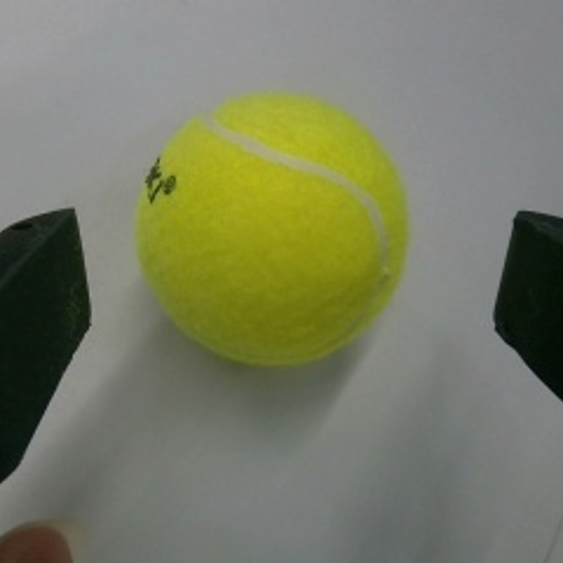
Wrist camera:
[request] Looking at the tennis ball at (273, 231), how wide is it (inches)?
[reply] I'd say 2.4 inches.
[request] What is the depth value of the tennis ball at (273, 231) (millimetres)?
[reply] 99 millimetres, roughly.
